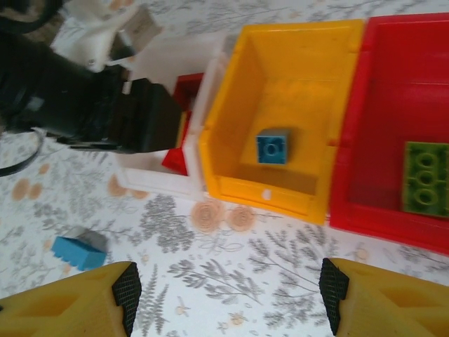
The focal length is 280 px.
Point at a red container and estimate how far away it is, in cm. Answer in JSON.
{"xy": [398, 105], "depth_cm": 27.3}
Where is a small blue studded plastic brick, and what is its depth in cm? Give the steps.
Location: (271, 140)
Opposite edges: (272, 128), (272, 163)
Apparent span = 163 - 128 = 35 px
Actual span ~ 3.8 cm
Depth = focal length * actual span / apparent span = 280 * 3.8 / 35 = 30.4 cm
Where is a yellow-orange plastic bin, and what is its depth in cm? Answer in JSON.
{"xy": [287, 80], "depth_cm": 33.3}
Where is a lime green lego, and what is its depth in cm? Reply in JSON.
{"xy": [426, 179], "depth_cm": 22.7}
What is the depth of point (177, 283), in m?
0.297
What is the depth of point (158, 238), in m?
0.327
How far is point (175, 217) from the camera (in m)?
0.328
